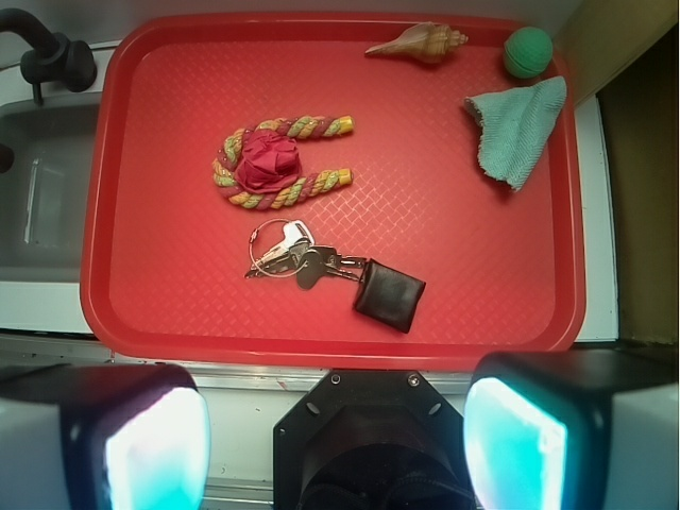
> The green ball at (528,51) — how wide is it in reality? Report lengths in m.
Approx. 0.041 m
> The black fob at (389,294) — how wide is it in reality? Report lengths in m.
Approx. 0.046 m
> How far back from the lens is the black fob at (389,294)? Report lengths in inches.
Approx. 10.5 in
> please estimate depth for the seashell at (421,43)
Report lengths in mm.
Approx. 286 mm
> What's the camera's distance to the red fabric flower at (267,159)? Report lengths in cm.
Approx. 27.8 cm
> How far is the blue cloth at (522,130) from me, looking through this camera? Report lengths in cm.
Approx. 27.8 cm
